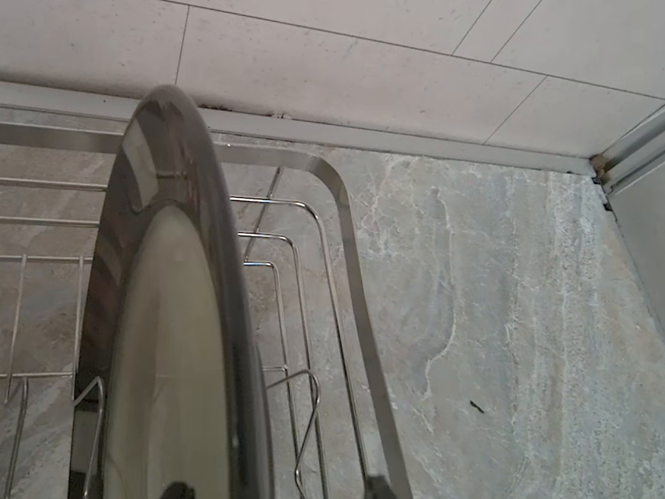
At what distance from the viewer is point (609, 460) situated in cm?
40.4

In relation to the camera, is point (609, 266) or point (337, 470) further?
point (609, 266)

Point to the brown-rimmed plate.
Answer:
[171,317]

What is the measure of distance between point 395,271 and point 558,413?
0.149 meters

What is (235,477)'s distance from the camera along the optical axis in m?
0.077

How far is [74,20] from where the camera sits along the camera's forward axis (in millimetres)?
326

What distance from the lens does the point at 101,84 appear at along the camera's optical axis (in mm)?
377

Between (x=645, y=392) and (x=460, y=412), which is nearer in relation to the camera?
(x=460, y=412)

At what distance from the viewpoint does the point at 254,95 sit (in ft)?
1.374

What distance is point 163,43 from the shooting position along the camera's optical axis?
14.07 inches

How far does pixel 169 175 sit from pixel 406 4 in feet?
0.972

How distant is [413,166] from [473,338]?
142mm

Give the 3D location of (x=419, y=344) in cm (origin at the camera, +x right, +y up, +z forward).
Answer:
(5.8, -6.3, 38.0)

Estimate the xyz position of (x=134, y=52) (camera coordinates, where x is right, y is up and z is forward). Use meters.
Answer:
(-0.150, 0.138, 0.359)

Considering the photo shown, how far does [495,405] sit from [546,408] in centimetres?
4.3

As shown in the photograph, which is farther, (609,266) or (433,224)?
(609,266)

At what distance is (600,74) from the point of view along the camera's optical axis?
476mm

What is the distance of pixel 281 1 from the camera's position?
0.348 m
